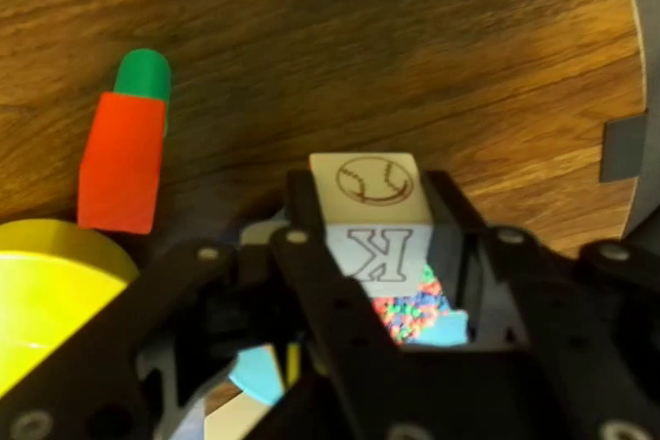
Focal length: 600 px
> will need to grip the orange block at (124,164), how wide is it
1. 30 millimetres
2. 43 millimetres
1
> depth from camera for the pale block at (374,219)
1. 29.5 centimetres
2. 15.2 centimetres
2
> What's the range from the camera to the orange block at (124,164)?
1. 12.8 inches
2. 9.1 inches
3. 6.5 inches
2
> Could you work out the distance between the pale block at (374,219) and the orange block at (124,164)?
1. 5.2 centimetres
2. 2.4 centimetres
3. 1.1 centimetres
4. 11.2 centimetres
4
